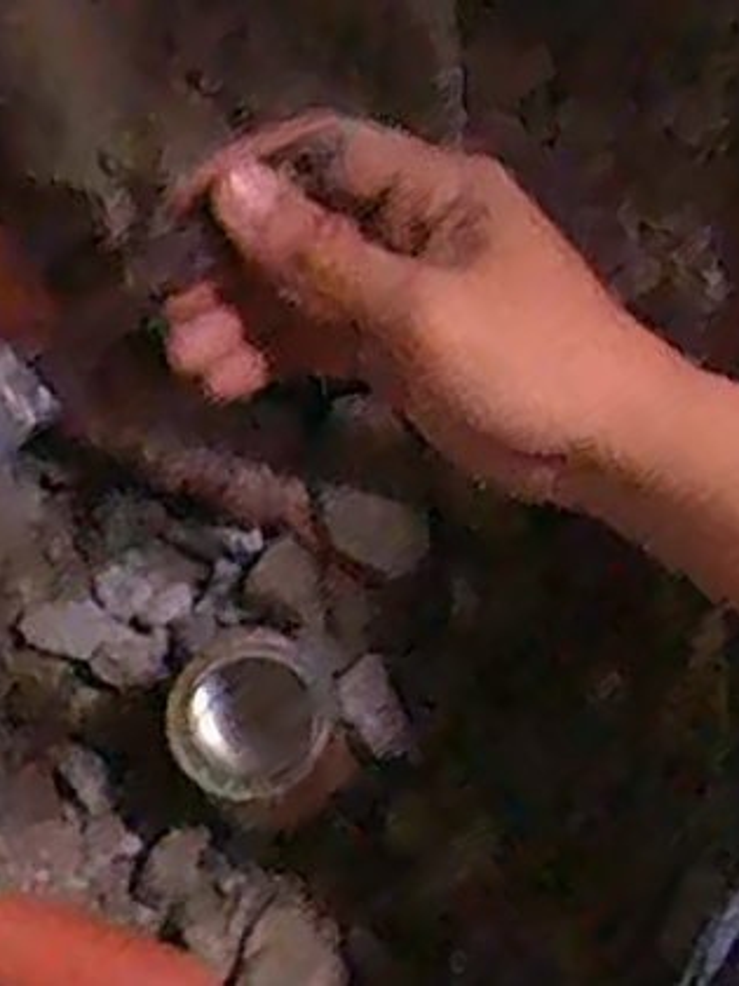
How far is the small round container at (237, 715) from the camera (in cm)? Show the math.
Opposite edges: (248, 630), (248, 803)
Real size ≈ 9.2 cm
Size in the image = 803 − 630 = 173 px
Focal length ≈ 1430 px
Distance from the camera = focal length × real size / size in the image = 1430 × 9.2 / 173 = 76.0 cm
